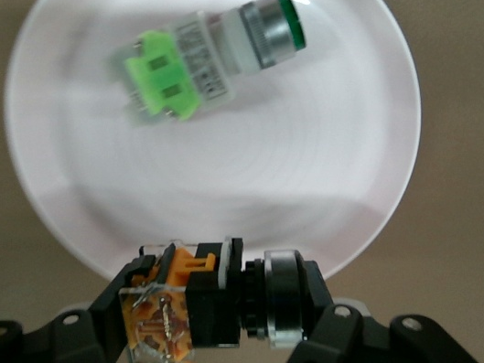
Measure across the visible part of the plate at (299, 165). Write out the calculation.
True size ≈ 17.8 cm
Opposite edges: (5, 101), (419, 99)
Size in the image = √((419 − 5)² + (101 − 99)²) = 414 px
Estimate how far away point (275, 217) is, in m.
0.19
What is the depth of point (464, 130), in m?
0.18
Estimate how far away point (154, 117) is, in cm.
14.9
